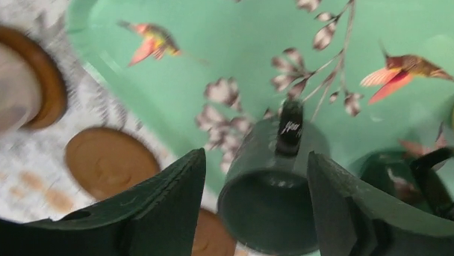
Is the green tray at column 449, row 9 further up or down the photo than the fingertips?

up

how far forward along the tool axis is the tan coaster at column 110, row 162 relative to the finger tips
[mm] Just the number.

108

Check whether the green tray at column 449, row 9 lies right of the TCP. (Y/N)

Y

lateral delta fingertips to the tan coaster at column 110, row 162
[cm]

left 16.1

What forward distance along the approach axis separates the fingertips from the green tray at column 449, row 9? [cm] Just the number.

13.1

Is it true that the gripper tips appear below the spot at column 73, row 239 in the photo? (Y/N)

N

